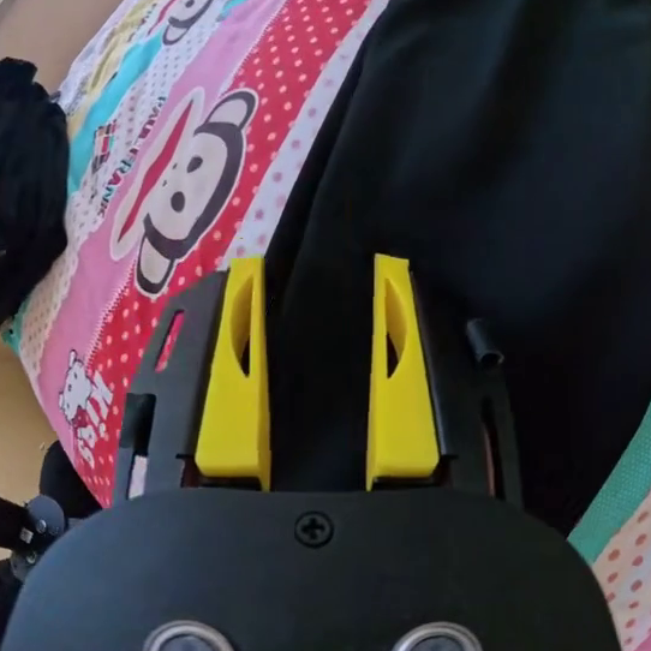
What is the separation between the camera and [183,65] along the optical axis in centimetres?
31.9

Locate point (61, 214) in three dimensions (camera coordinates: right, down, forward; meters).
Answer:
(-0.378, -0.144, 0.371)

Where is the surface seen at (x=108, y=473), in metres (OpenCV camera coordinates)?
(-0.206, 0.152, 0.274)

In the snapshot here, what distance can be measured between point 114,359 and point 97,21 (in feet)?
3.97

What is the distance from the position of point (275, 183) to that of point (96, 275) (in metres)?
0.24

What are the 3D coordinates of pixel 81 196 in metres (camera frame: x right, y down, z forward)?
(-0.340, -0.166, 0.365)

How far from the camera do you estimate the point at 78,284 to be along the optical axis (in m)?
0.33

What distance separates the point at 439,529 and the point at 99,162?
50.9cm

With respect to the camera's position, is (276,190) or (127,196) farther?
(127,196)

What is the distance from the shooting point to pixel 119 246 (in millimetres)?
308

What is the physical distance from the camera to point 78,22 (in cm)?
59.8

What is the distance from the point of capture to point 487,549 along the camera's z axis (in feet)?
0.15

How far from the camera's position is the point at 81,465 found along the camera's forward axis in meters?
0.30

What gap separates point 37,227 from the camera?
346 millimetres

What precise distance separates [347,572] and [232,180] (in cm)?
26.8

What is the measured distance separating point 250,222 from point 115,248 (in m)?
0.18

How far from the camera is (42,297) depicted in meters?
0.38

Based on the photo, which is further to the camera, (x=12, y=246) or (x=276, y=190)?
(x=12, y=246)

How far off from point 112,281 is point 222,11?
0.38m

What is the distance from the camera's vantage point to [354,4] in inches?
8.57

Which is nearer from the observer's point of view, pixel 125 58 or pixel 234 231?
pixel 234 231
